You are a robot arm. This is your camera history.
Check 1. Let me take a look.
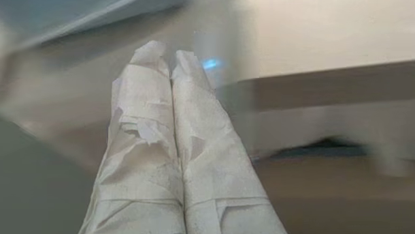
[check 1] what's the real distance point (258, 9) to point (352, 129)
Around 311 mm, point to point.
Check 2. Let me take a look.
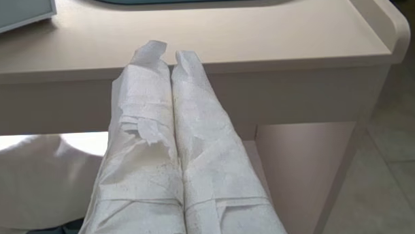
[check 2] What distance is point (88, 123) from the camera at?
Approximately 502 mm.
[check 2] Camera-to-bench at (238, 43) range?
I'd say 493 mm.
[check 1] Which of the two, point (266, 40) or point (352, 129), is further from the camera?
That's point (352, 129).
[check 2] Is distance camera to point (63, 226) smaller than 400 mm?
no
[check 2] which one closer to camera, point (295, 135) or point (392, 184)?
The closer one is point (295, 135).
